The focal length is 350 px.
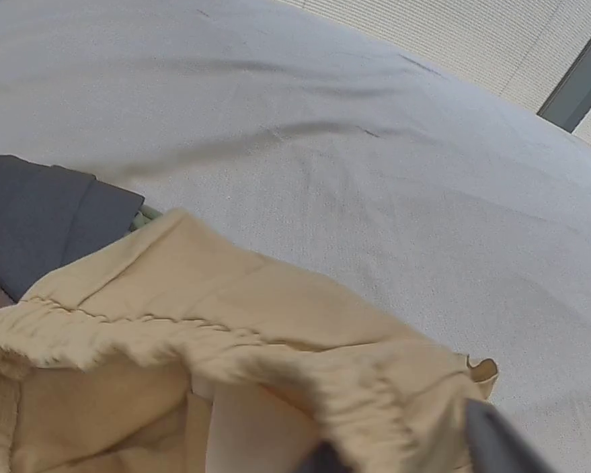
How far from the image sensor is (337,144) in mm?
409

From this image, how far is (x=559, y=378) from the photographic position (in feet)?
0.811

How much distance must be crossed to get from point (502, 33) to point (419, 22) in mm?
307

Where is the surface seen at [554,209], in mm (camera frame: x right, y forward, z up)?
(439, 486, 46)

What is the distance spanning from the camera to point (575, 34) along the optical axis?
87.6 cm

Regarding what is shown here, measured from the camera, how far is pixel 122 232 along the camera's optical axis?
0.704 feet

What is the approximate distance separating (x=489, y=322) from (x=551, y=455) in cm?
13.0

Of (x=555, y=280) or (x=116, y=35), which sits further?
(x=116, y=35)

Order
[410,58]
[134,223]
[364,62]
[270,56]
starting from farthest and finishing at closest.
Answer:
[410,58] > [364,62] > [270,56] > [134,223]

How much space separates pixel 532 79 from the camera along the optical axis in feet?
3.403

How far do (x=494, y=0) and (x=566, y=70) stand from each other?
0.446m

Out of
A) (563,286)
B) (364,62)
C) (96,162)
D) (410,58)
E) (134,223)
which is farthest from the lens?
(410,58)

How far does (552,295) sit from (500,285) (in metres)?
0.085

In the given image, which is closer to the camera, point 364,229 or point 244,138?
point 364,229

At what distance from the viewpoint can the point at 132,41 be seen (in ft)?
1.433

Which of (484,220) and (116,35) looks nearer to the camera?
(484,220)

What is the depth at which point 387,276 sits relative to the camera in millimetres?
289

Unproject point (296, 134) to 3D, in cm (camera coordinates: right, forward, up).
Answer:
(-0.2, 39.7, 11.6)

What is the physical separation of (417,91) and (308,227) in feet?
1.689

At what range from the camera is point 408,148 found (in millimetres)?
462

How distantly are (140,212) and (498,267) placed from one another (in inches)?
13.46

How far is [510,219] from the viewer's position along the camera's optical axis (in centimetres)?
41.3

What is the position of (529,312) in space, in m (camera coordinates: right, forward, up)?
(0.235, 0.299, -0.083)
